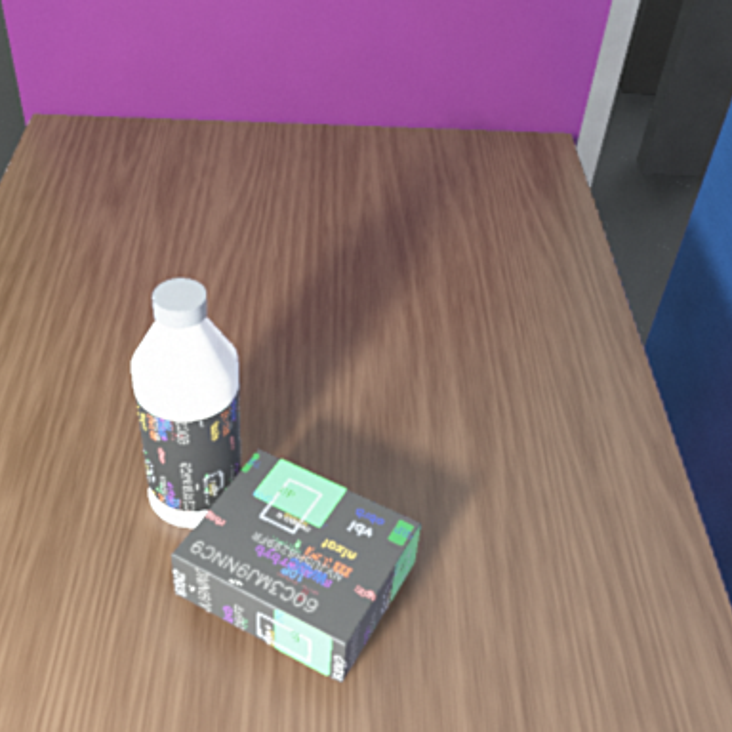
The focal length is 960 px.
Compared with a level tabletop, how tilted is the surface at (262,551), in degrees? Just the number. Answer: 0
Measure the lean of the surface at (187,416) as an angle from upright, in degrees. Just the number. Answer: 0
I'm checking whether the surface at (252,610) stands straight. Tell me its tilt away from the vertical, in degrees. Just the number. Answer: 0
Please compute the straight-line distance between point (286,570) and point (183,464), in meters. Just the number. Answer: 0.09
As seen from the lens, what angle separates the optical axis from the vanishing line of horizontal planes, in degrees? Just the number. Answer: 43
